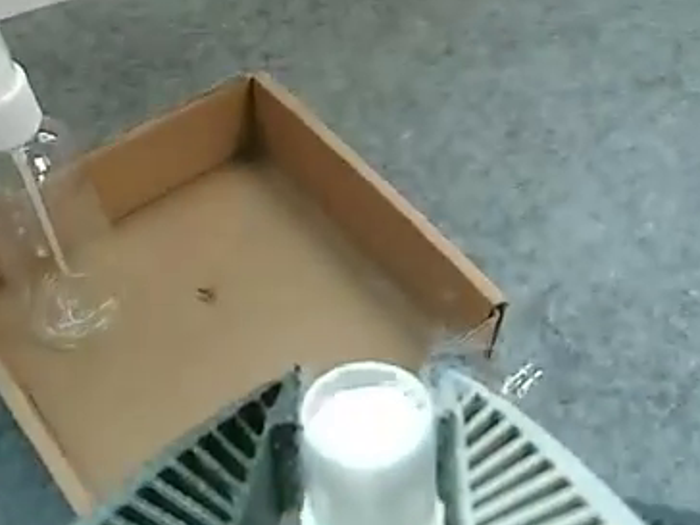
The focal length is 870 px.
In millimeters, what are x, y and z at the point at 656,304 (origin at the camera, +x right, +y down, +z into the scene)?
(141, 19, 403)

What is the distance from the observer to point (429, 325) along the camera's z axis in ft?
1.300

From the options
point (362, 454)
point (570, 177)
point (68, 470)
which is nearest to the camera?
point (362, 454)

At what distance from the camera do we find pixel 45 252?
1.171ft

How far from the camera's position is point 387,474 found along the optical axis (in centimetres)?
12.3

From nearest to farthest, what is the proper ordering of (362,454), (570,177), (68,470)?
(362,454) < (68,470) < (570,177)

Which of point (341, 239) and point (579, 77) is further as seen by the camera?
point (579, 77)

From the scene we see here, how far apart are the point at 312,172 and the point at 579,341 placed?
153 mm

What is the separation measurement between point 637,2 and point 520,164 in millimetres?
176

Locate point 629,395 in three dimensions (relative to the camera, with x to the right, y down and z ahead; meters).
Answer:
(0.118, 0.056, 0.371)

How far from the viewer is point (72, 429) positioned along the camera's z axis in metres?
0.362

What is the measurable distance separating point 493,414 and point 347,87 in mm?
407

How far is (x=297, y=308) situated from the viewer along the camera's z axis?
0.401 meters

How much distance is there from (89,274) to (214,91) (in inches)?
4.67

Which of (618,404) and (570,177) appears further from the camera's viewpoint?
(570,177)

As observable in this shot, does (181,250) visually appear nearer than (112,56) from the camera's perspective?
Yes

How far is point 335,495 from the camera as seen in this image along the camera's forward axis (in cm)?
12.6

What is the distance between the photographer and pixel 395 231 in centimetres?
39.7

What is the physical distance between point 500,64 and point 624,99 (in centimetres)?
7.4

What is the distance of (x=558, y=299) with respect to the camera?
40.5 cm

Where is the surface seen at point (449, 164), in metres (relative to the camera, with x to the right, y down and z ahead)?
(0.053, -0.052, 0.465)

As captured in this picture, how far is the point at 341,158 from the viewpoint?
0.409 m

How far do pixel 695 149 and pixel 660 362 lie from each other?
0.480 feet
